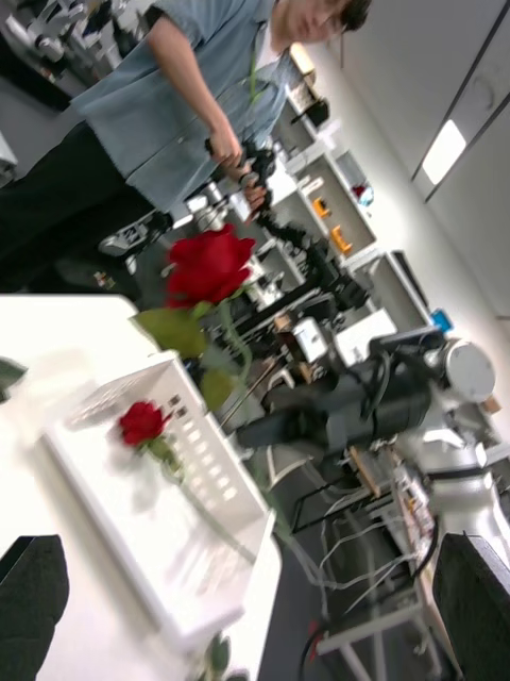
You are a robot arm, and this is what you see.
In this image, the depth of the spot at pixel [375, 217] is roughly 527.4 centimeters.
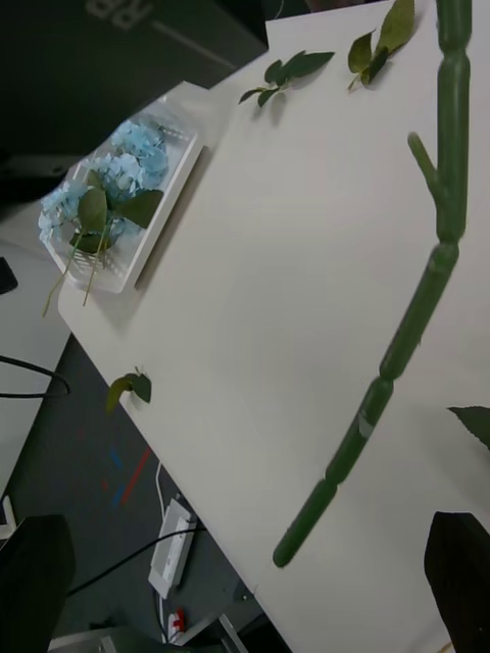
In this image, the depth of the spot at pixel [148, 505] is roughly 183.6 centimeters.
